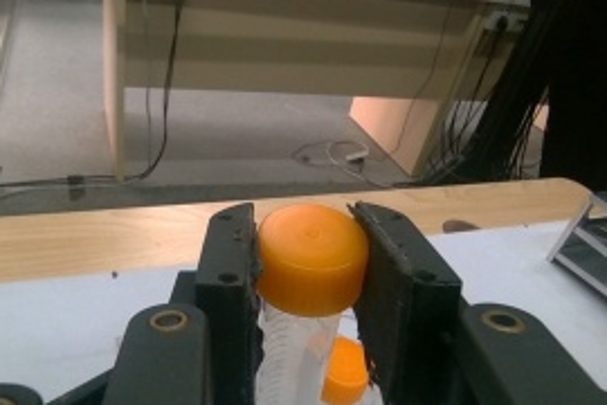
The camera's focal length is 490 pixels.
Measured from the camera, the orange cap at (311, 239) is 10 centimeters away.
To fit around the orange cap at (311, 239), the fingers should spread 2 centimeters.
